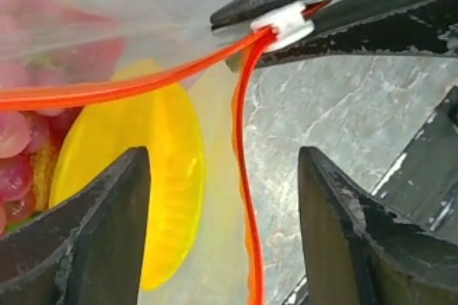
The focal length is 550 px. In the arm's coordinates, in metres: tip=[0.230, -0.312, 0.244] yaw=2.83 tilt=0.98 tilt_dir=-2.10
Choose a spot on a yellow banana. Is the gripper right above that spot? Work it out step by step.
Yellow banana: pixel (174, 172)
Going straight down, the gripper lands at: (165, 147)
Offset right in the image: about 0.004 m
Offset up in the image: about -0.011 m
Image right, in the arm's axes = (cos(yaw), sin(yaw)) = (cos(2.83), sin(2.83)) = (-0.952, 0.307)
Image up, in the arm's axes = (-sin(yaw), cos(yaw)) = (-0.307, -0.952)
Move = offset right * image right + offset up * image up = 0.004 * (-0.952, 0.307) + (-0.011) * (-0.307, -0.952) = (0.000, 0.012) m
Goal = tip + move = (0.230, -0.312) + (0.000, 0.012) = (0.230, -0.300) m
Length of the move = sqrt(0.000^2 + 0.012^2) = 0.012 m
Lined up (within 0.02 m)? 0.012 < 0.02, so yes
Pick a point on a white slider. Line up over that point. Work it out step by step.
White slider: pixel (280, 23)
Going straight down, the gripper lands at: (165, 147)
Offset right in the image: about 0.014 m
Offset up in the image: about 0.036 m
Image right, in the arm's axes = (cos(yaw), sin(yaw)) = (cos(2.83), sin(2.83)) = (-0.952, 0.307)
Image up, in the arm's axes = (-sin(yaw), cos(yaw)) = (-0.307, -0.952)
Move = offset right * image right + offset up * image up = 0.014 * (-0.952, 0.307) + 0.036 * (-0.307, -0.952) = (-0.024, -0.030) m
Goal = tip + move = (0.230, -0.312) + (-0.024, -0.030) = (0.206, -0.342) m
Length of the move = sqrt((-0.024)^2 + (-0.030)^2) = 0.038 m
Lined up already (within 0.02 m)? 0.038 >= 0.02, so no
